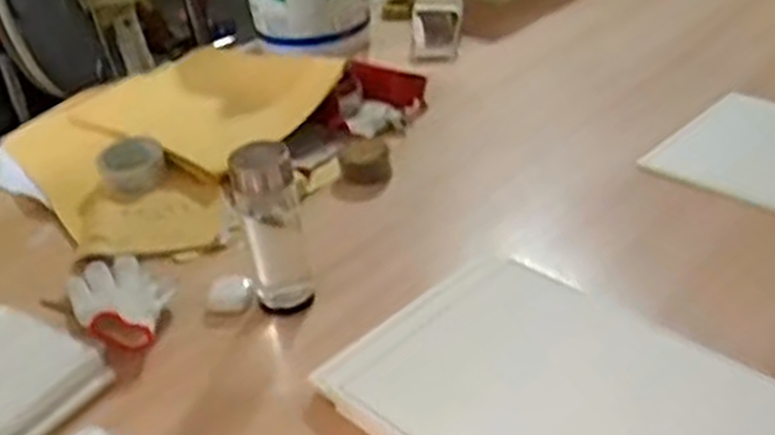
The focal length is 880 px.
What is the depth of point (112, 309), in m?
0.97
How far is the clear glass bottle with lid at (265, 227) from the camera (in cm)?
93.7
